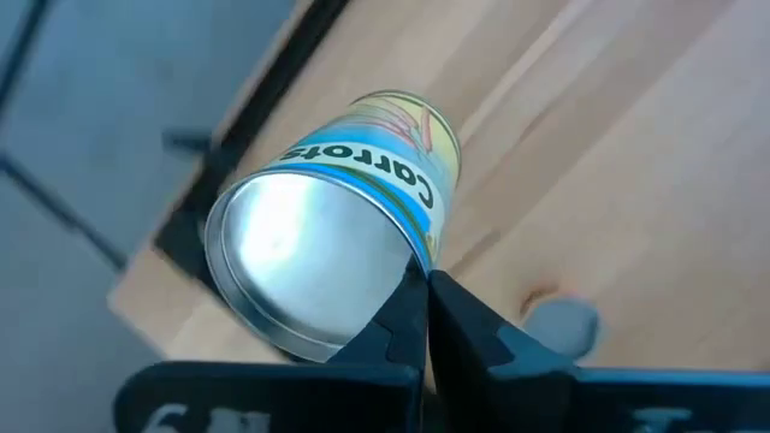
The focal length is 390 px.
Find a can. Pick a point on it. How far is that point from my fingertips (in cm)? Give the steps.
Where the fingertips would meet: pixel (424, 288), depth ≈ 11.0 cm
Can: pixel (343, 206), depth ≈ 12.4 cm
Forward = object depth - fingertip depth = 12.4 - 11.0 = 1.4 cm
Right of the fingertips ≈ -2.4 cm
Down from the fingertips ≈ -2.4 cm
Total distance = √(forward² + right² + down²) = √(1.4² + (-2.4)² + (-2.4)²) = 3.7 cm
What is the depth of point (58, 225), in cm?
153.5
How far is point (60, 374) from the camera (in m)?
1.685
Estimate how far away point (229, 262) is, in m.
0.126
